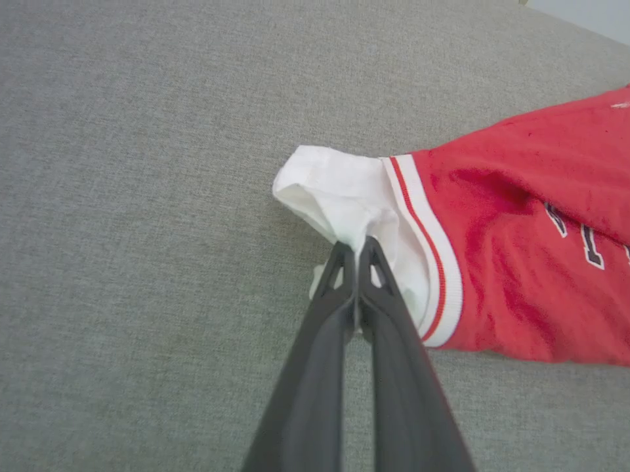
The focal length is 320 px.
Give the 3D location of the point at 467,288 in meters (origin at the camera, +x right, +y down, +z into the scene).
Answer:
(0.067, 0.023, 0.135)

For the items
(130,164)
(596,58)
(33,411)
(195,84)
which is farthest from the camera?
(596,58)

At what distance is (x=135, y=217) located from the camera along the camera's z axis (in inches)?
6.29

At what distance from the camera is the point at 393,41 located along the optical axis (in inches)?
9.26

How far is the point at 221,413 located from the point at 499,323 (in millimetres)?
128

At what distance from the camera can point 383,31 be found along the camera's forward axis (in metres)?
0.240

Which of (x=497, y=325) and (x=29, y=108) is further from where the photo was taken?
(x=29, y=108)

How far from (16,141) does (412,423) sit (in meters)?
0.221

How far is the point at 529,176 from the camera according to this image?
172 millimetres

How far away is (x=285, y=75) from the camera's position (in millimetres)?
206

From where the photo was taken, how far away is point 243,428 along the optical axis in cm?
14.1

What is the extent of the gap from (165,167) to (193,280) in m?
0.063

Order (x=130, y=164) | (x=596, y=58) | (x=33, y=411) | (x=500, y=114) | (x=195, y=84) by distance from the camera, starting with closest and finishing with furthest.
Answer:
(x=33, y=411) < (x=130, y=164) < (x=195, y=84) < (x=500, y=114) < (x=596, y=58)

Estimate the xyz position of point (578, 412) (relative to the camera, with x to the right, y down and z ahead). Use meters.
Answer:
(0.139, 0.094, 0.155)

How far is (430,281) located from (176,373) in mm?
115

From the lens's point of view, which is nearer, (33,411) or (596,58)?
(33,411)

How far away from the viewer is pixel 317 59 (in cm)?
21.5

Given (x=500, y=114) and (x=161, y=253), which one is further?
(x=500, y=114)

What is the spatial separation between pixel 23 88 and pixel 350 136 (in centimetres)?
18.8

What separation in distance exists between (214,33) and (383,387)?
0.241 meters

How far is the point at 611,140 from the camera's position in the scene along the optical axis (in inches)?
8.38

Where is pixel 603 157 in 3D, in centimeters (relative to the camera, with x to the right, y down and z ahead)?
(20.3, -5.5, 20.1)

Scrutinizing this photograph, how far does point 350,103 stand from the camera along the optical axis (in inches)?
7.99
